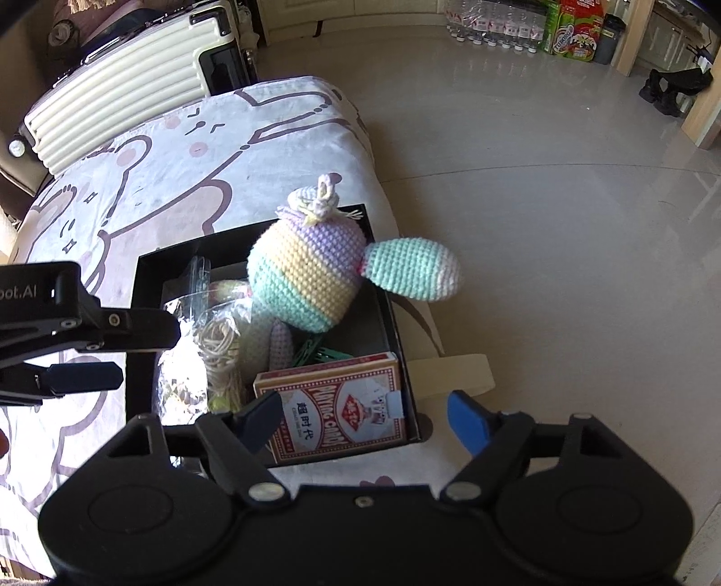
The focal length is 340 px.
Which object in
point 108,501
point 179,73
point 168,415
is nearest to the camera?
point 108,501

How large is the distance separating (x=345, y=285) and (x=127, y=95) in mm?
583

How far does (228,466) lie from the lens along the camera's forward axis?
0.205ft

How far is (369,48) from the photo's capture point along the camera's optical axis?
0.889m

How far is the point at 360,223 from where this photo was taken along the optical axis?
0.238 meters

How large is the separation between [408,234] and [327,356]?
0.345 metres

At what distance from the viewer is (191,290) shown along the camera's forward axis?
23.8 centimetres

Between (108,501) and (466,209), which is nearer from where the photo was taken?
(108,501)

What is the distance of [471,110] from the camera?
68.9 cm

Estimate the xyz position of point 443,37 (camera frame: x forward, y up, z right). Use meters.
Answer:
(0.946, 1.064, 0.296)

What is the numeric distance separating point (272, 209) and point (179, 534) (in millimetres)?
335

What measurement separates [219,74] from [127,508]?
0.636 m

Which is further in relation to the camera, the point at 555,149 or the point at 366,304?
the point at 555,149

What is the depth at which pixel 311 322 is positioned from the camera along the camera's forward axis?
0.699 ft

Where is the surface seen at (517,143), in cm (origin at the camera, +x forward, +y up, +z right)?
(63.1, 38.2, 33.8)

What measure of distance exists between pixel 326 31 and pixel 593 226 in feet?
3.980

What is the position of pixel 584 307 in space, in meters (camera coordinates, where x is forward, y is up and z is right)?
(0.459, 0.009, 0.348)

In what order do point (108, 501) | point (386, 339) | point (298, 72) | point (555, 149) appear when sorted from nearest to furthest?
1. point (108, 501)
2. point (386, 339)
3. point (555, 149)
4. point (298, 72)

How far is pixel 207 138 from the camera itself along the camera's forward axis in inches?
16.14

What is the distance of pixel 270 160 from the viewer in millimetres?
369

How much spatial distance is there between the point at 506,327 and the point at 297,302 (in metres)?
0.347

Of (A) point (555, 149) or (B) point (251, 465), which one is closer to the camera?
(B) point (251, 465)

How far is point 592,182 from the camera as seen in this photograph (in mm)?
579
